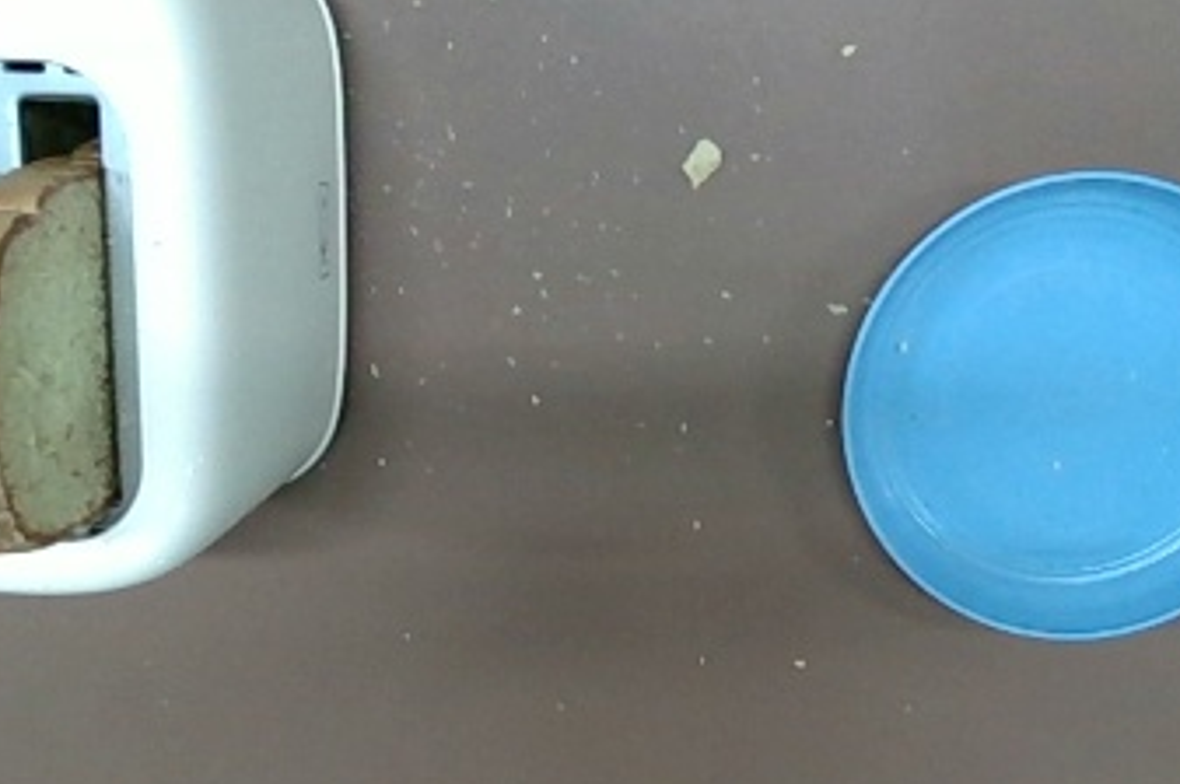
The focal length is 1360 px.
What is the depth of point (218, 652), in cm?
60.9
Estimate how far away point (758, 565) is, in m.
0.60
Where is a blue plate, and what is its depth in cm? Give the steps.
Position in the image: (1087, 365)
Opposite edges: (1083, 173), (1083, 635)
Apparent size = 635 - 173 = 462 px
True size ≈ 19.7 cm
Distance = focal length * true size / apparent size = 1360 * 19.7 / 462 = 58.0 cm
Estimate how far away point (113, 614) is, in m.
0.61
